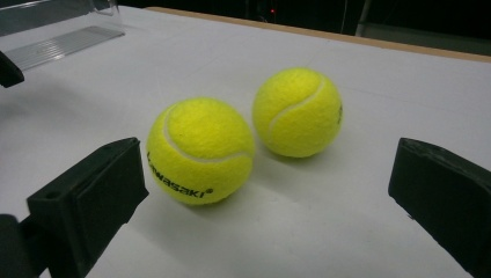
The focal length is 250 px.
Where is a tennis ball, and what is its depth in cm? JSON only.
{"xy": [199, 143], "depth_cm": 12.9}
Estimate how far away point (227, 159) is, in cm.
13.4
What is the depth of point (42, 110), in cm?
25.6
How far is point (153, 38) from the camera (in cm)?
41.4
